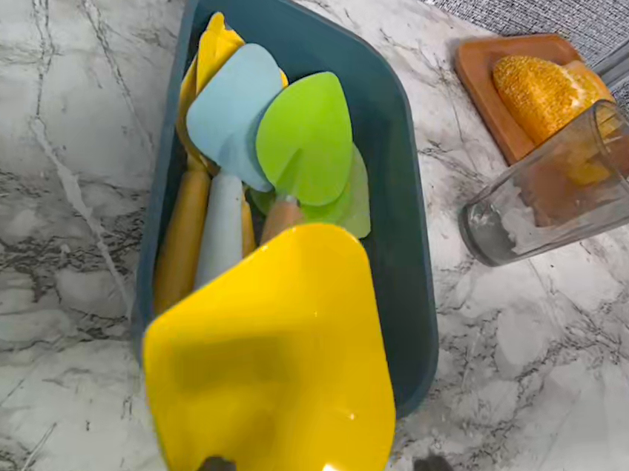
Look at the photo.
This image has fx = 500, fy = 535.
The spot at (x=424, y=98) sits 0.466 metres from the camera.
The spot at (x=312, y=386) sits 0.131 metres from the camera.
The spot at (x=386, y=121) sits 0.349 metres from the camera.
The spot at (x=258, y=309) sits 0.124 metres from the camera.
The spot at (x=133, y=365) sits 0.248 metres from the camera.
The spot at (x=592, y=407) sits 0.429 metres from the camera.
